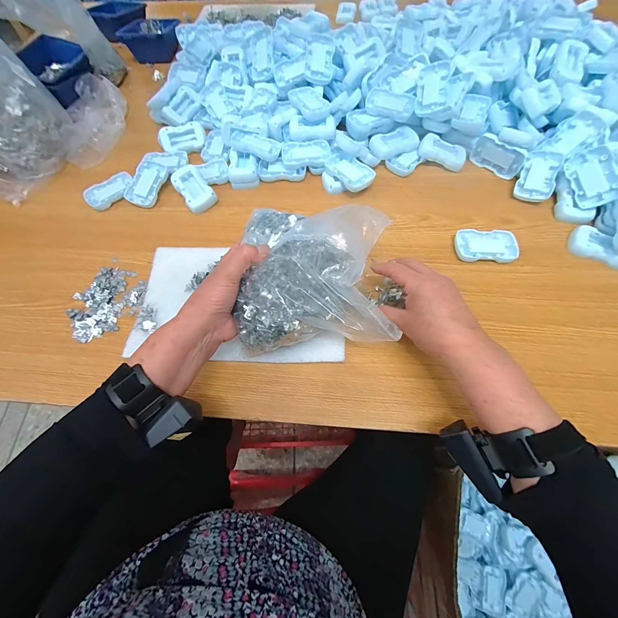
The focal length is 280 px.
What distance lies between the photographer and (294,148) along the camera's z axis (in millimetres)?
538

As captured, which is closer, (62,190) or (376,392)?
(376,392)

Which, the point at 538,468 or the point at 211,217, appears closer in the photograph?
the point at 538,468

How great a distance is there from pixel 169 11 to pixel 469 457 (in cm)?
133.5

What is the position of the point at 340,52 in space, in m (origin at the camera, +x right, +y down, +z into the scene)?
(0.063, -0.513, 0.571)

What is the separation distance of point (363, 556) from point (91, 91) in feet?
3.758

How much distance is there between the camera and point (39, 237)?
53.6 cm

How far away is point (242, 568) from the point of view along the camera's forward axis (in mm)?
302

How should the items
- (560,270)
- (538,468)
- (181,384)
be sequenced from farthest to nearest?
(560,270), (181,384), (538,468)

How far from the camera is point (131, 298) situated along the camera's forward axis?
44.0cm

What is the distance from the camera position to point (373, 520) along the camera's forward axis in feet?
1.636

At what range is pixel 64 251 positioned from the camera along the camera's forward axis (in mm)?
506

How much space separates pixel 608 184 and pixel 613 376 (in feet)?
0.973

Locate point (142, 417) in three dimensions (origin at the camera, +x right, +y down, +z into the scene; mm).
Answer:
(-162, 106, 278)

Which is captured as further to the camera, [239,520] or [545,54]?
[545,54]

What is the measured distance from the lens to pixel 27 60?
0.633m

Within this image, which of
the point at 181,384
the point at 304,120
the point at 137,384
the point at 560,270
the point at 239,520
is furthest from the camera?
the point at 304,120

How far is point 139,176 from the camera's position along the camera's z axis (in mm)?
535

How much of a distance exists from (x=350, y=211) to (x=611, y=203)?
0.436 meters

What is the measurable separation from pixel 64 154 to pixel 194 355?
60.5cm

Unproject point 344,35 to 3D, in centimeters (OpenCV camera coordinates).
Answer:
(7.0, -55.1, 57.2)

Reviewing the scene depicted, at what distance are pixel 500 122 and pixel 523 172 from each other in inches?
4.26

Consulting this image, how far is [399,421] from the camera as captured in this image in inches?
13.91
